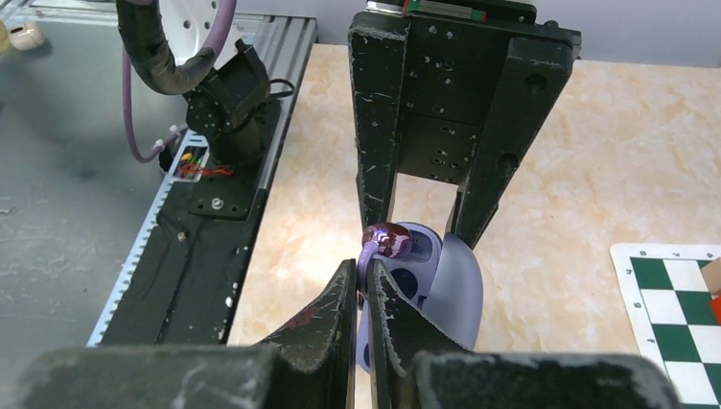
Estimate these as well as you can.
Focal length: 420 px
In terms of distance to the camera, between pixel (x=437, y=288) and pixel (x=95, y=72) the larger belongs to pixel (x=95, y=72).
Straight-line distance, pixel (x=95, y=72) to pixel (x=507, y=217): 0.632 m.
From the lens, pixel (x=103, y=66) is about 0.645 m away.
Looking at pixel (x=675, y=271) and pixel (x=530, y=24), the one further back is pixel (x=675, y=271).
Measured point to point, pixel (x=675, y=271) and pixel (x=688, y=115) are 0.269 m apart.
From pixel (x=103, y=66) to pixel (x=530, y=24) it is 0.692 m.
